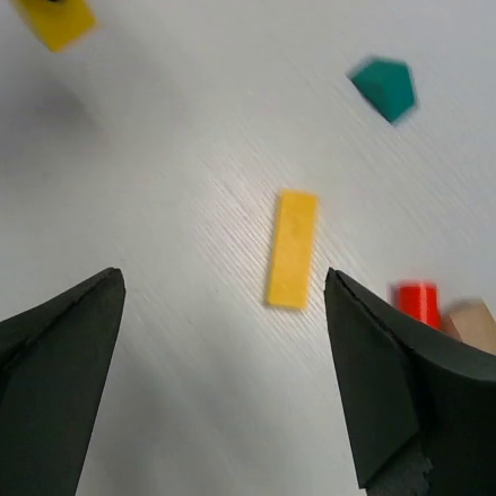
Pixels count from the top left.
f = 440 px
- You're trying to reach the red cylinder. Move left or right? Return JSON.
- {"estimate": "right"}
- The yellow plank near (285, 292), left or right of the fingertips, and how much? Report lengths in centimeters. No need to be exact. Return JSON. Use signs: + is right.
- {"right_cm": 3}
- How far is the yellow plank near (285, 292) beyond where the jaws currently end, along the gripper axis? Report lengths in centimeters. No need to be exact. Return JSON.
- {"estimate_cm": 7}
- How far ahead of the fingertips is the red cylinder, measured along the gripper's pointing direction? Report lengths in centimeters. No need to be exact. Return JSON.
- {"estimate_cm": 6}
